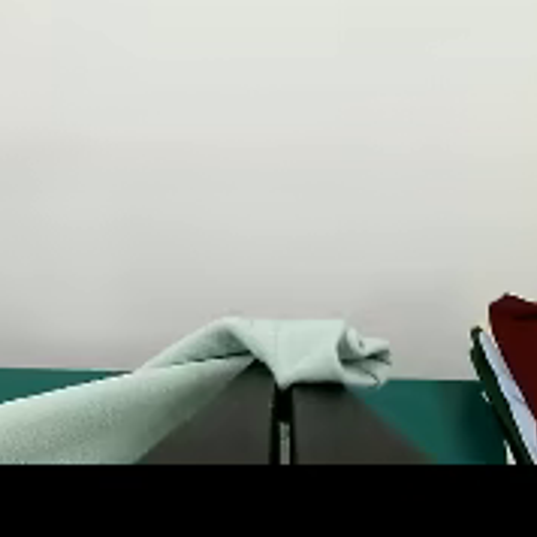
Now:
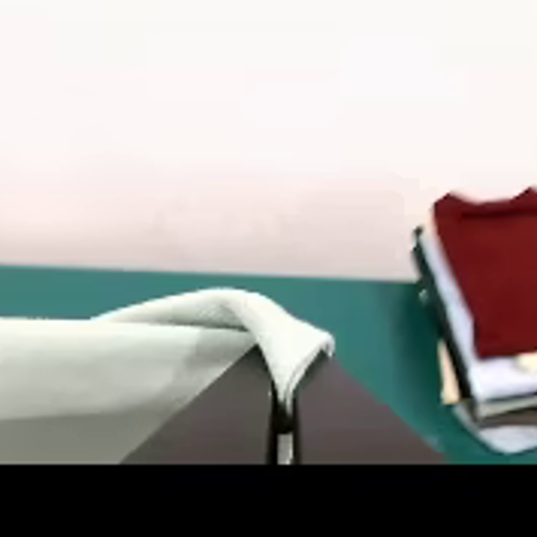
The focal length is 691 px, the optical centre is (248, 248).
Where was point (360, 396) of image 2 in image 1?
on the gripper
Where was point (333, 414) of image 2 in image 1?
on the gripper
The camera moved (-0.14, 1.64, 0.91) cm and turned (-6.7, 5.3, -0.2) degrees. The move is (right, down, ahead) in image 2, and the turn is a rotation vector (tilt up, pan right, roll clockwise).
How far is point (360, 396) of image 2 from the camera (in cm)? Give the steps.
In image 1: it moves with the camera, so can't triangulate
Estimated depth ≈ 13.1 cm
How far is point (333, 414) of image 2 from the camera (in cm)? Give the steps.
In image 1: it moves with the camera, so can't triangulate
Estimated depth ≈ 12.3 cm
